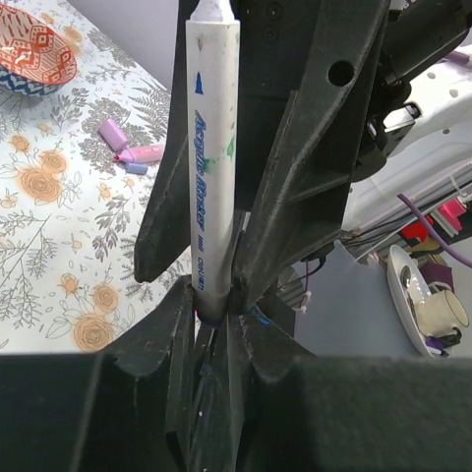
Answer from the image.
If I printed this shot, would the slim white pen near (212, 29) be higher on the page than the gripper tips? Yes.
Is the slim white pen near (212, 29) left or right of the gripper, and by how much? To be in line with the slim white pen near (212, 29), the fingertips should slide 1 millimeter to the right.
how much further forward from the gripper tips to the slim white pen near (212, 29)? Projected onto the approach axis, the distance from the fingertips to the slim white pen near (212, 29) comes to 9 millimeters.
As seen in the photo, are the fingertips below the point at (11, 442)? No.
